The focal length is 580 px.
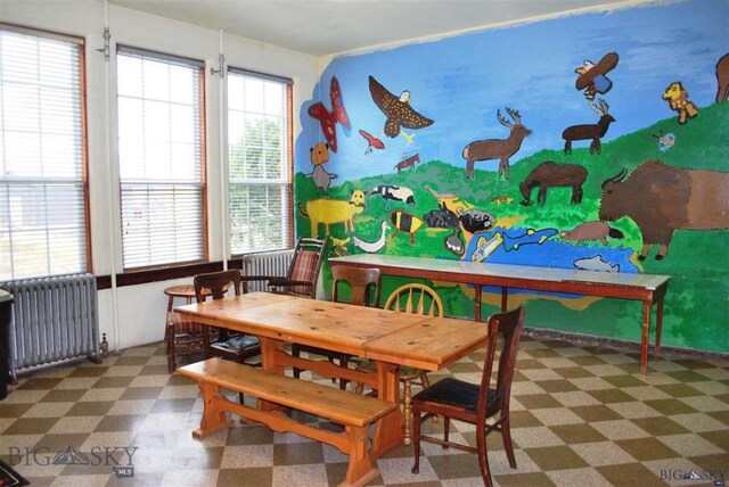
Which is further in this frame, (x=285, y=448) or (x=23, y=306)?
(x=23, y=306)

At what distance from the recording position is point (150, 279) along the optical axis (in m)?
5.67

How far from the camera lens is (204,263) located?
6.16m

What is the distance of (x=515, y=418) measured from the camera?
12.8 ft

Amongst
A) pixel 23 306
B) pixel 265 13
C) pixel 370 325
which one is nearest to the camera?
pixel 370 325

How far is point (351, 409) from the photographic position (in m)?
2.98

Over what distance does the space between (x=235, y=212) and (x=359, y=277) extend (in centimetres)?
272

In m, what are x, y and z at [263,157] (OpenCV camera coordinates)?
(-1.18, -1.01, 6.85)

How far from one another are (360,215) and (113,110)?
10.0ft

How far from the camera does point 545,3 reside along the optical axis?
17.5 ft

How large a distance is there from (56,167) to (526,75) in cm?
446

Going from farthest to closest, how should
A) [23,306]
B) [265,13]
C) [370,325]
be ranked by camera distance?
[265,13] > [23,306] > [370,325]

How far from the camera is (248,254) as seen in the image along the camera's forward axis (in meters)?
6.62

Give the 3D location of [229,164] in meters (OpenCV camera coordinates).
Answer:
(-1.48, -0.87, 6.39)

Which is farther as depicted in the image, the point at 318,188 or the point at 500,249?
the point at 318,188

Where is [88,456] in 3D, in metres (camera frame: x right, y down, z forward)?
(-1.57, 1.22, 3.33)

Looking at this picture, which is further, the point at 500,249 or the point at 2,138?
the point at 500,249

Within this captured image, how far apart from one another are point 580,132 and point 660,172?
0.80 metres

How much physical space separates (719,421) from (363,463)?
243 centimetres

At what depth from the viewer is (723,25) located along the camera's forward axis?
4.86 metres

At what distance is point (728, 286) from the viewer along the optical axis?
4.99m

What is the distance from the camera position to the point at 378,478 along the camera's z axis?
3.11 m

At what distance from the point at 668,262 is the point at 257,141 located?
4.44 meters
